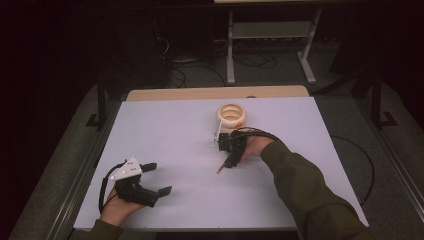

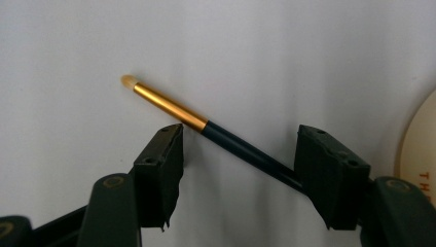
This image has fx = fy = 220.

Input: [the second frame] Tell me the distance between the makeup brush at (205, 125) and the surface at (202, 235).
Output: 5.3 cm
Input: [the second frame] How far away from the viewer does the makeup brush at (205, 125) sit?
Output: 10.3 cm
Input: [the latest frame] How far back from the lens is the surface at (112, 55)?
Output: 10.2 cm
